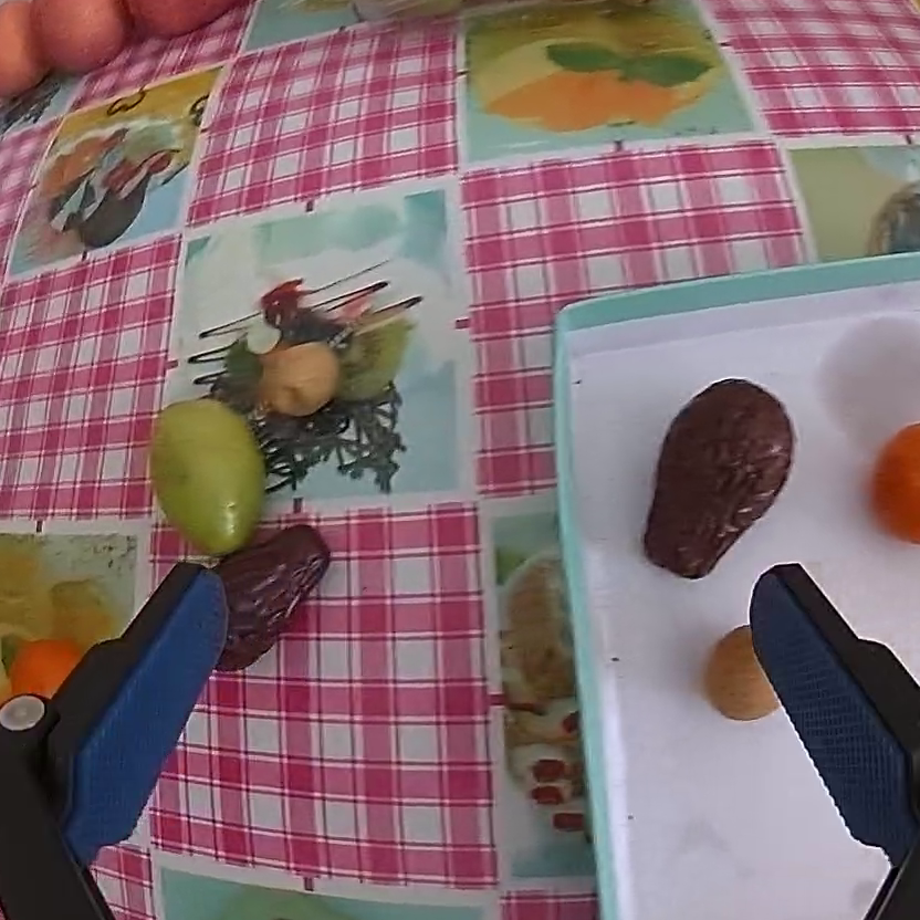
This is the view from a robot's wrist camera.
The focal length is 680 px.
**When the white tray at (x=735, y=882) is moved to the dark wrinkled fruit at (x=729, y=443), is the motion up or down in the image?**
up

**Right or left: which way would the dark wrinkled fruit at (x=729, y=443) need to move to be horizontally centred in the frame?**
left

